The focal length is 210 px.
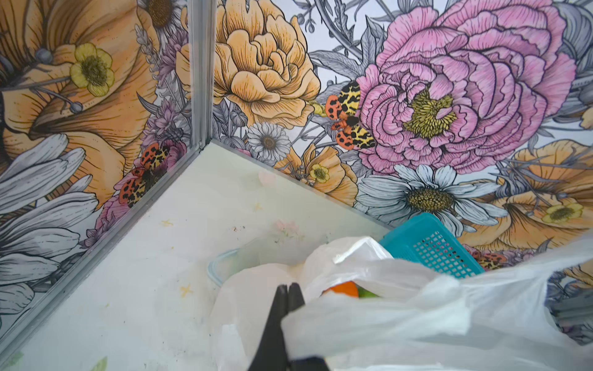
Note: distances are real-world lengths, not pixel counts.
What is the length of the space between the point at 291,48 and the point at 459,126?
368 mm

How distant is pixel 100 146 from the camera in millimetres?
334

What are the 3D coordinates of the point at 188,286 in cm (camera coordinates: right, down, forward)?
(-18.3, 18.5, 38.1)

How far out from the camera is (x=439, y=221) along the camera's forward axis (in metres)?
0.578

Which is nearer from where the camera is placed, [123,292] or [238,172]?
[123,292]

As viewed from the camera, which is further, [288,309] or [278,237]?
[278,237]

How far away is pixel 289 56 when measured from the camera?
0.430 meters

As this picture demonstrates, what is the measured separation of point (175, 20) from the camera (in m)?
0.370

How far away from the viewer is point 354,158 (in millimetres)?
536

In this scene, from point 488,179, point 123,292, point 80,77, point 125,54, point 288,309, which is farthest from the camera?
point 488,179

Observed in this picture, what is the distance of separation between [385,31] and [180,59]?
392mm

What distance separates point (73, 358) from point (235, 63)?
0.541 meters

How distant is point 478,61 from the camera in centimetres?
34.8

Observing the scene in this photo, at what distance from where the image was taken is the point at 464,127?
0.416 metres

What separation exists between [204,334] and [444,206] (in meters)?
0.608

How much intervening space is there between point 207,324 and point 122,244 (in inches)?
8.23

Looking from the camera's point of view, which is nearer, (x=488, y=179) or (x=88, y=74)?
(x=88, y=74)

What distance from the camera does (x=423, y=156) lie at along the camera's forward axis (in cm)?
47.8

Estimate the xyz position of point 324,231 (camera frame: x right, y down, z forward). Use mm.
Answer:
(93, 128, 542)

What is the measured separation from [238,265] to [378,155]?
40.0 cm

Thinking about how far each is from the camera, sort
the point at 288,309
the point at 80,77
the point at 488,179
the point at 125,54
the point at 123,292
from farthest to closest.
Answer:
1. the point at 488,179
2. the point at 123,292
3. the point at 125,54
4. the point at 80,77
5. the point at 288,309

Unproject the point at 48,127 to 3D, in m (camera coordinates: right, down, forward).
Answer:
(-0.295, -0.058, 0.256)

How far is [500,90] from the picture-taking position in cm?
36.3
